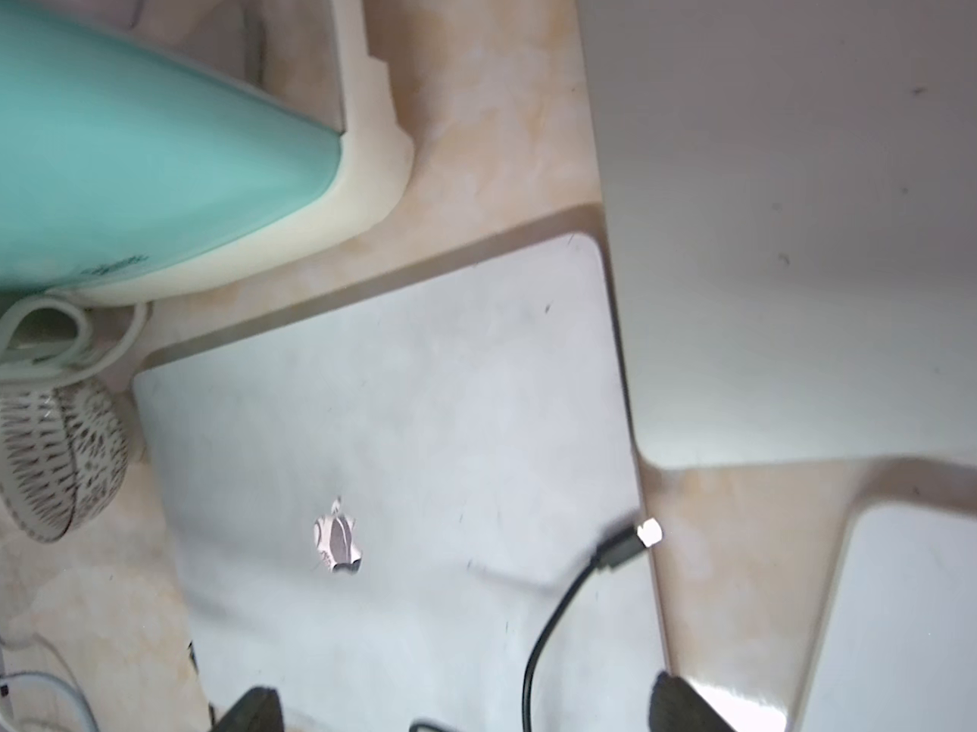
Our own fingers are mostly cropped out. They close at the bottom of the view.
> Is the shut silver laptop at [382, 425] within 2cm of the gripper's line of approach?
no
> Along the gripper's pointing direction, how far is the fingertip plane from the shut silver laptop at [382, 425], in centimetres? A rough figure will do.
15cm
